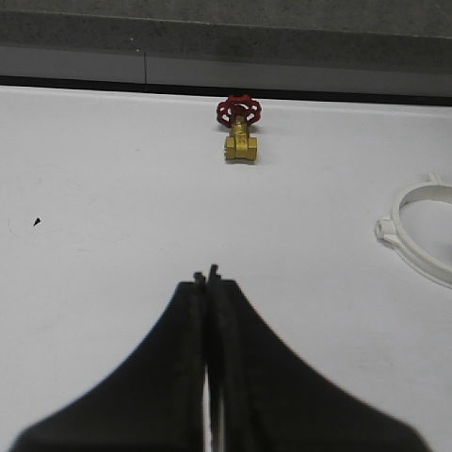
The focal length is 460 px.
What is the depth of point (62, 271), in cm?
39.5
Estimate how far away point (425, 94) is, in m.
0.606
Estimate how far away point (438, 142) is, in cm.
55.5
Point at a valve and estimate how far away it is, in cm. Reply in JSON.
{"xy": [237, 112], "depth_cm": 52.8}
